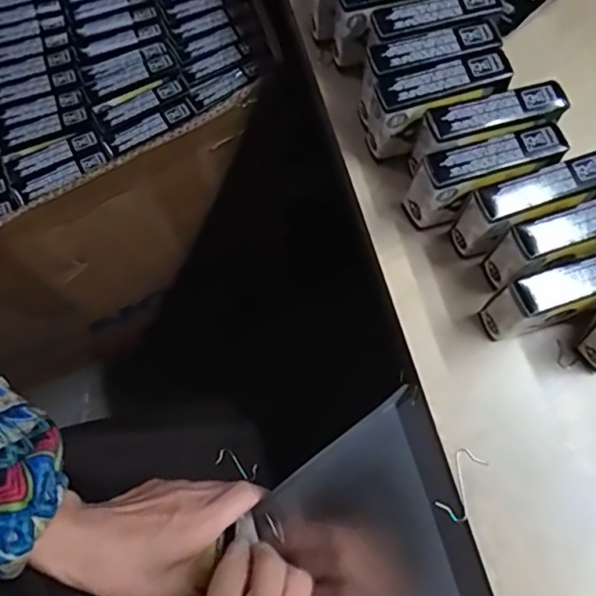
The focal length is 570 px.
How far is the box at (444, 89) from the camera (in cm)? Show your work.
Edges: (366, 140), (503, 50)
Actual size: about 9.3 cm
Size in pixels = sqrt((503 - 366)^2 + (140 - 50)^2) = 164 px
Depth = focal length * actual size / size in pixels = 570 * 9.3 / 164 = 32.3 cm
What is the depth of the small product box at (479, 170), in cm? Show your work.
Edges: (404, 209), (557, 124)
Actual size: about 9.5 cm
Size in pixels = sqrt((557 - 404)^2 + (209 - 124)^2) = 175 px
Depth = focal length * actual size / size in pixels = 570 * 9.5 / 175 = 30.9 cm
